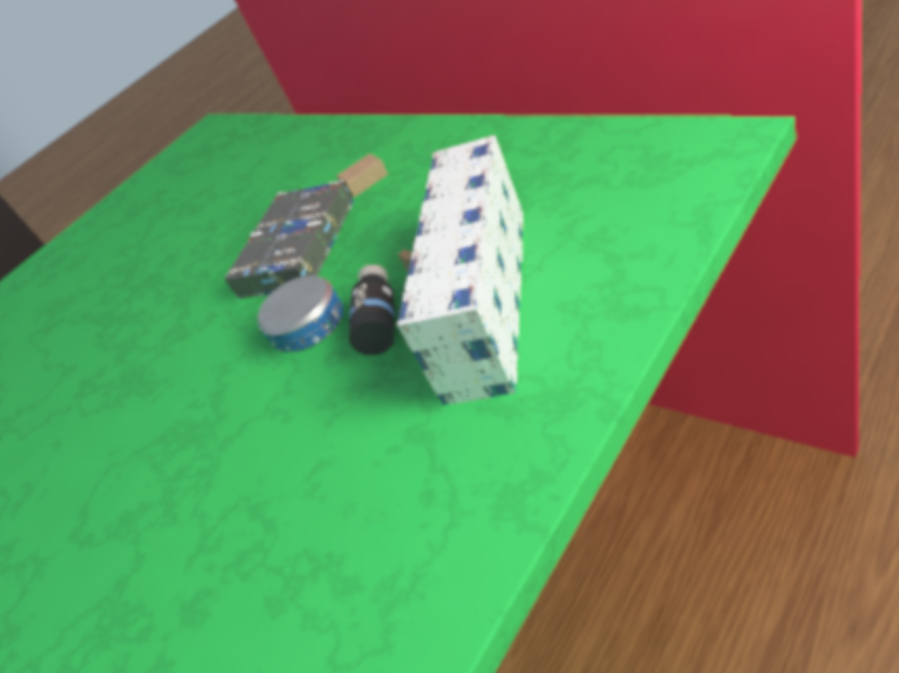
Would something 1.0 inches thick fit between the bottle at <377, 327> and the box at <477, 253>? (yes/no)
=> Yes.
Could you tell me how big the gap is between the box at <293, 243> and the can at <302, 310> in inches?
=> 0.8
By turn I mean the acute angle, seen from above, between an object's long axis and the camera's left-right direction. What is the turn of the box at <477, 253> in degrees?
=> 84
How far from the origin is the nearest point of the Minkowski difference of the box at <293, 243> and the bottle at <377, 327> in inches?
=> 3.4
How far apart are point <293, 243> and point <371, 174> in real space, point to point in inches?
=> 6.3
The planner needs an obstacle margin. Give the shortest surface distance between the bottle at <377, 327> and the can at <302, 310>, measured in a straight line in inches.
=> 0.8
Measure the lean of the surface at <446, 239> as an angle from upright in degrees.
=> 90
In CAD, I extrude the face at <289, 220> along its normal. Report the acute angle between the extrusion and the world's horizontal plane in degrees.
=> 90
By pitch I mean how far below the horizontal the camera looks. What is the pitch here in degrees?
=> 40
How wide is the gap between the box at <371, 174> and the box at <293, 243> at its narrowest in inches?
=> 0.4
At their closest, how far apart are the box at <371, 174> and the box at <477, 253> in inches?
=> 8.0
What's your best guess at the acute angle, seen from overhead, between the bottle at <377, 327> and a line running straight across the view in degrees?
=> 86
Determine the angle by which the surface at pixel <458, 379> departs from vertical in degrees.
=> 0
